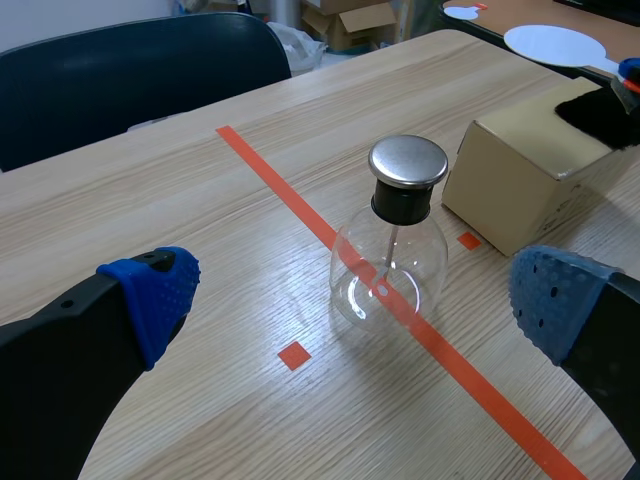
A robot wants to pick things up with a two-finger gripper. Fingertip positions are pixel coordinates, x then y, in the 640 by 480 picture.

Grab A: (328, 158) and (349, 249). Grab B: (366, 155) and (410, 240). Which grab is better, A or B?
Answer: B

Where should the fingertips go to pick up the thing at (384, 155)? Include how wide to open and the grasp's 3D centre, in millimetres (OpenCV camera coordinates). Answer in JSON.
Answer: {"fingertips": [[339, 203], [463, 199]], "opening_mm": 84, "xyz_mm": [52, -31, 258]}

